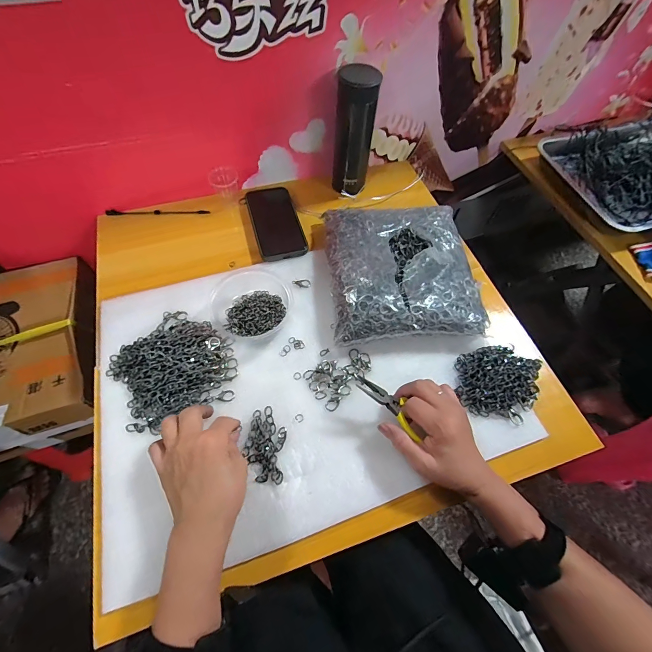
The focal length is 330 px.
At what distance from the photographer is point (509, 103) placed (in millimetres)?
662

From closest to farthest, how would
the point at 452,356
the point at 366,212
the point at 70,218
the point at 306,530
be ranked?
1. the point at 306,530
2. the point at 452,356
3. the point at 366,212
4. the point at 70,218

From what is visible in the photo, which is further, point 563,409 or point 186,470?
point 563,409

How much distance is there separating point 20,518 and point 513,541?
108.5 cm

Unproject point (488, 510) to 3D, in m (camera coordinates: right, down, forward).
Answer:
(0.177, 0.201, 0.359)

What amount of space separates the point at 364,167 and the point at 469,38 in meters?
0.252

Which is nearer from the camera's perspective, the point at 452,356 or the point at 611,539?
the point at 452,356

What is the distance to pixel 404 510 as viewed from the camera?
38.9 centimetres

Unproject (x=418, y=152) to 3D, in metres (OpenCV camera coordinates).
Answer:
(0.196, -0.369, 0.701)

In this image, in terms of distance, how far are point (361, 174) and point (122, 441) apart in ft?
1.899

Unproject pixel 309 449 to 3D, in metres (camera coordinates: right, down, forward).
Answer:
(-0.021, 0.154, 0.413)

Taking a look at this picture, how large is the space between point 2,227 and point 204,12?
488mm

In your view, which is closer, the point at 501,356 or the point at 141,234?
the point at 501,356

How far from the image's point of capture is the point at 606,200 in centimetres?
64.3

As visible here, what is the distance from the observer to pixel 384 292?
18.33 inches

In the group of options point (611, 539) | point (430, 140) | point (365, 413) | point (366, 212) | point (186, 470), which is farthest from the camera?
point (611, 539)

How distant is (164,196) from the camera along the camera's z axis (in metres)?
0.676

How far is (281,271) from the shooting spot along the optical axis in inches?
21.03

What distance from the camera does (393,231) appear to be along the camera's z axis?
0.547 m

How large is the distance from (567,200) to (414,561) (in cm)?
67.0

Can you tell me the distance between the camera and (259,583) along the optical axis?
35.0 centimetres

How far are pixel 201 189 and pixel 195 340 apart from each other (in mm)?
385

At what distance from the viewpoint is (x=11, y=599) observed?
2.528 ft
